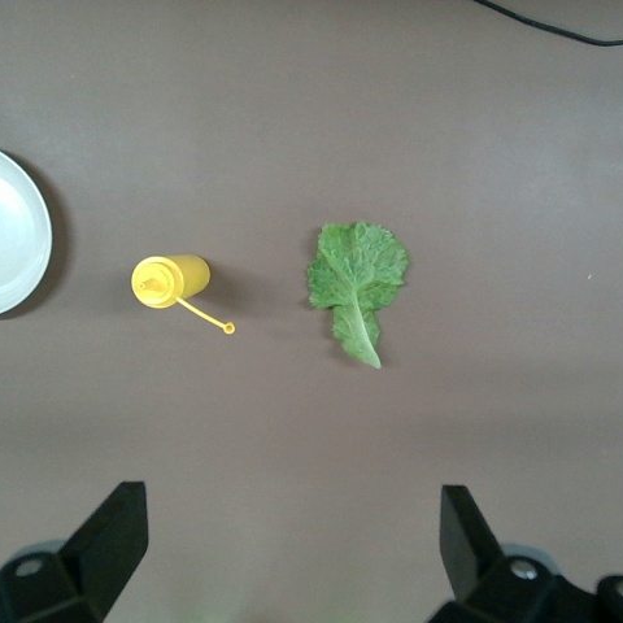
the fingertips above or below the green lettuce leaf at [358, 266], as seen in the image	below
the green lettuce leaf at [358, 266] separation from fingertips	44 centimetres
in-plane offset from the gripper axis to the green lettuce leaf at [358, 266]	right 5 centimetres and up 7 centimetres
